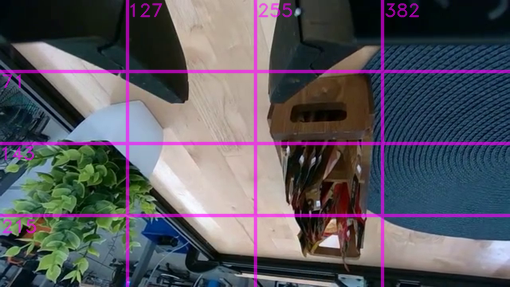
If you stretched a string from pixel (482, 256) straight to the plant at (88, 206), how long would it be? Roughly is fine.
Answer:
About 54 centimeters
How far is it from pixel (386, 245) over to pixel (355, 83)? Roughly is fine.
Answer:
About 35 centimeters
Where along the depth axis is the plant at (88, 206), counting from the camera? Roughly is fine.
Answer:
About 20 centimeters
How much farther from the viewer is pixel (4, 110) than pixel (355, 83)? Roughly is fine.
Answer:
About 104 centimeters
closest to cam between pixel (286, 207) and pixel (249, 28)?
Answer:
Pixel (249, 28)
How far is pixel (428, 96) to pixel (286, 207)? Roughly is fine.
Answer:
About 25 centimeters
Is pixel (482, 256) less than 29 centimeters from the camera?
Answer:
Nope
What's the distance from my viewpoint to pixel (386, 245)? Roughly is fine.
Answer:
About 43 centimeters
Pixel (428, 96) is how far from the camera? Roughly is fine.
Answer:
About 21 centimeters
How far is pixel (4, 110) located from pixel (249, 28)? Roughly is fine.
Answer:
About 160 centimeters
